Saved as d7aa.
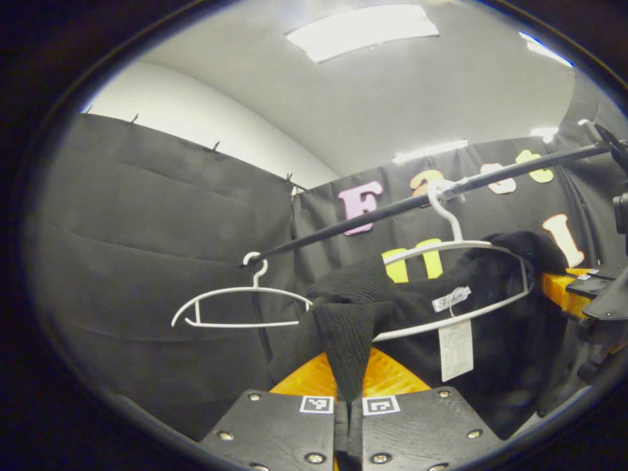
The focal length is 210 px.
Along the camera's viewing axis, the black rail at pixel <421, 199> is 25.9 cm out.
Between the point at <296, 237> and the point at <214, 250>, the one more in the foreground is the point at <214, 250>.
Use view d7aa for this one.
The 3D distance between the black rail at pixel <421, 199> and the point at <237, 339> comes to 89.9 cm.
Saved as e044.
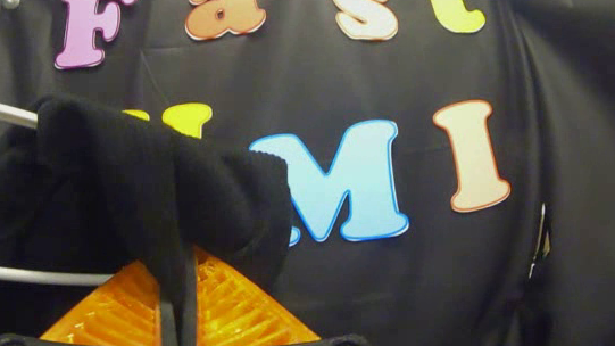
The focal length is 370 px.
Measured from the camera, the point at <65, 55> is 82.9 cm away.
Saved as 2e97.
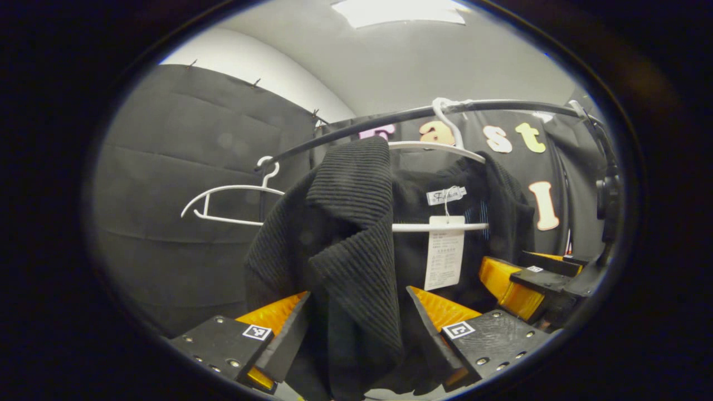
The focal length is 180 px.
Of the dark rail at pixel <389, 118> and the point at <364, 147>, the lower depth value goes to the point at <364, 147>.
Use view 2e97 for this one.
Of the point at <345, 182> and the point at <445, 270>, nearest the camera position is the point at <345, 182>.
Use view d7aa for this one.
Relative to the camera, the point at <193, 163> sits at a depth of 95.7 cm.
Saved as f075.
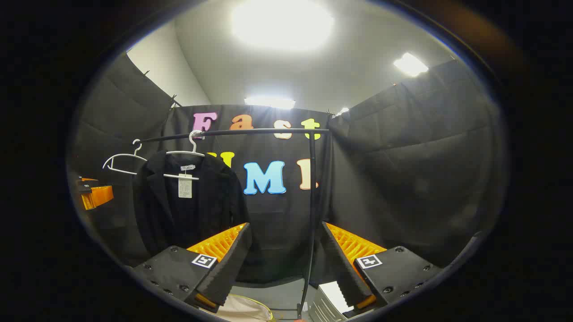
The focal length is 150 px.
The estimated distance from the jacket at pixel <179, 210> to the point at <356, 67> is 298.9 cm.
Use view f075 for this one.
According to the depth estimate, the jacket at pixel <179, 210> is 36.8 cm from the camera.
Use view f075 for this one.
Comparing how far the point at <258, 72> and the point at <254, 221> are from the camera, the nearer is the point at <254, 221>.
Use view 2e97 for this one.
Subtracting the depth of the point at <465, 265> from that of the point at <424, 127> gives 84.2 cm.
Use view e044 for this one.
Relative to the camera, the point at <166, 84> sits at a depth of 84.2 cm.
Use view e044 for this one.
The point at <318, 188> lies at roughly 81.3 cm from the camera.
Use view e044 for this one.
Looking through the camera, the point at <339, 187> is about 81.6 cm away.
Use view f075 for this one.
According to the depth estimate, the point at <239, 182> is 52.5 cm from the camera.
